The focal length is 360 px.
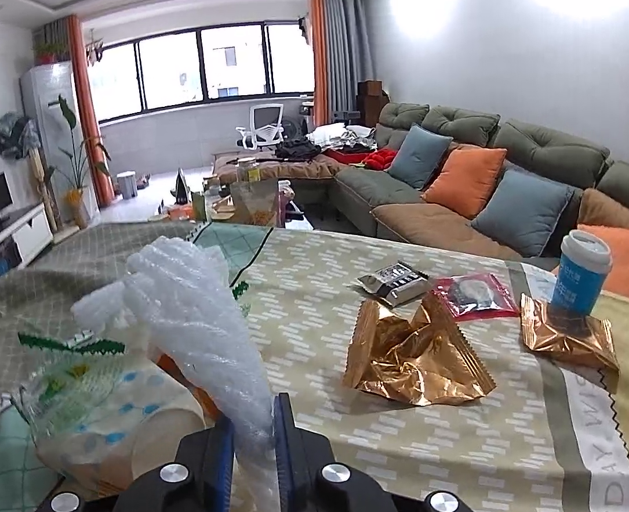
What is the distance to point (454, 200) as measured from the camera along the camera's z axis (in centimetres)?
178.7

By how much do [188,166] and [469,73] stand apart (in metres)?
3.573

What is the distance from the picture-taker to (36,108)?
91.26 inches

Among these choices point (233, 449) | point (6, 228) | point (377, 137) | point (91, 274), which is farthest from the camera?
point (377, 137)

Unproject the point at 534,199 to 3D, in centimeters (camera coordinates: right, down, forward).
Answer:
(97.0, -28.0, 134.0)

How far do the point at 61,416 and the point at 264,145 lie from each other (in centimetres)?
386.5

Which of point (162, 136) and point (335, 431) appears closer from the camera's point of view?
point (335, 431)

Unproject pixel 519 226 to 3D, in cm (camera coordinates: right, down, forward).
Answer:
(88.6, -15.8, 135.6)

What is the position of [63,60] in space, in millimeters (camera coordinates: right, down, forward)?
(-2308, -2103, 2506)

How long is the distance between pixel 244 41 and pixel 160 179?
2.234m

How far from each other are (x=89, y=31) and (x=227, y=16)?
5.834 ft

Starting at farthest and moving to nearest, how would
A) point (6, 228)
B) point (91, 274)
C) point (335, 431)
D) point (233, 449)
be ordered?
point (6, 228)
point (91, 274)
point (335, 431)
point (233, 449)

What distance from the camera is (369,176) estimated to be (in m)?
2.243

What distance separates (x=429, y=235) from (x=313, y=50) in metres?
2.914

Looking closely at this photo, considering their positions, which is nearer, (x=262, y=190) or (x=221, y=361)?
(x=221, y=361)

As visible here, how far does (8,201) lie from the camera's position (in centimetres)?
203.8

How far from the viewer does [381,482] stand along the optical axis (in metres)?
0.147

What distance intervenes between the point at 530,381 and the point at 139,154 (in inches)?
192.91

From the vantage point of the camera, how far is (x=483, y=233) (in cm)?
152.7

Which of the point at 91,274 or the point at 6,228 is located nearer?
the point at 91,274

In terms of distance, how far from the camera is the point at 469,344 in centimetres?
24.6

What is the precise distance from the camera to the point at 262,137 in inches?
153.95

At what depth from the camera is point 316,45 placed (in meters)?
3.332
